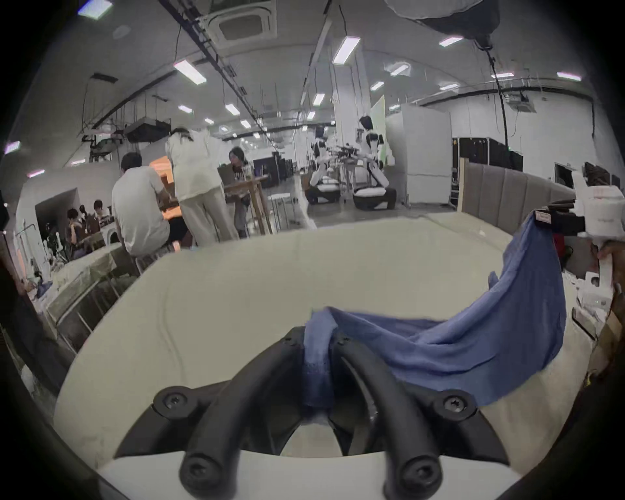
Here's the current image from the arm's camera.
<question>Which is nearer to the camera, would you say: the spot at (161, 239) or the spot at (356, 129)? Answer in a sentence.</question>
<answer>Of the spot at (161, 239) and the spot at (356, 129), the one in front from the camera's view is the spot at (161, 239).</answer>
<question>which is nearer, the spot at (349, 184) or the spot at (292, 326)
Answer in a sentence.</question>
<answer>Of the spot at (349, 184) and the spot at (292, 326), the lower depth value goes to the spot at (292, 326).</answer>
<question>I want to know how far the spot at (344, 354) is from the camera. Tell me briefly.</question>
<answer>The spot at (344, 354) sits 78 mm from the camera.</answer>
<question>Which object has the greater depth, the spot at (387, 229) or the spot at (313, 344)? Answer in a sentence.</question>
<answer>Between the spot at (387, 229) and the spot at (313, 344), the object deeper in the scene is the spot at (387, 229).</answer>
